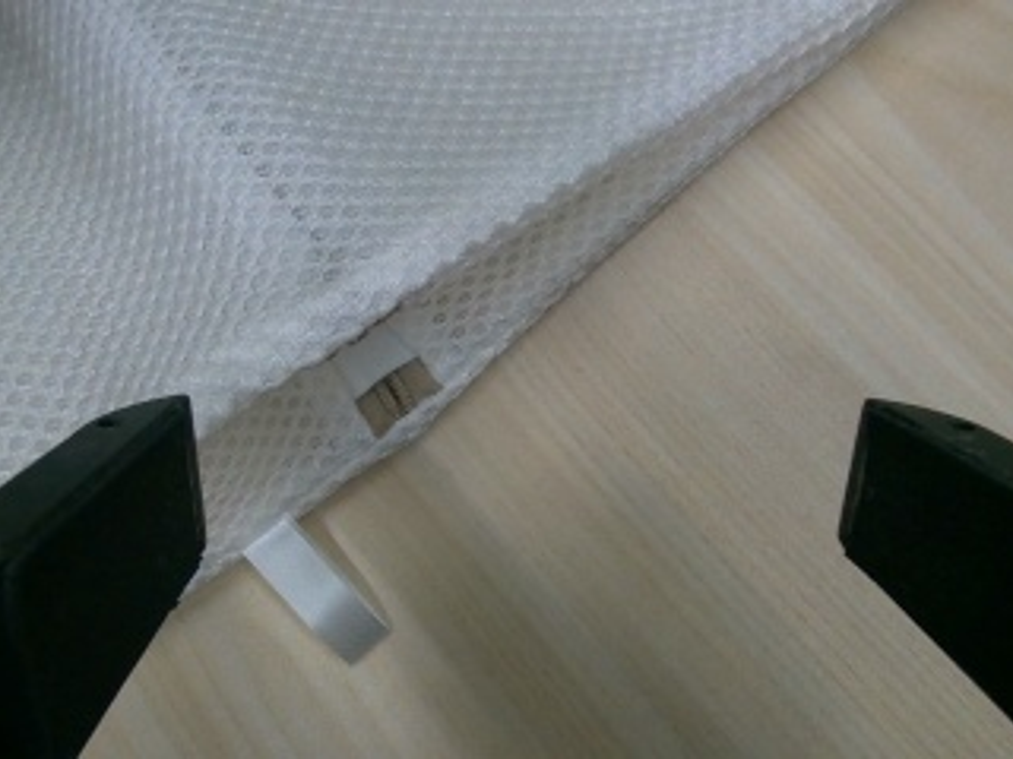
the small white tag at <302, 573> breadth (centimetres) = 1
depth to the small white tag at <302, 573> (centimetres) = 13
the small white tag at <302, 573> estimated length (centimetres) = 3
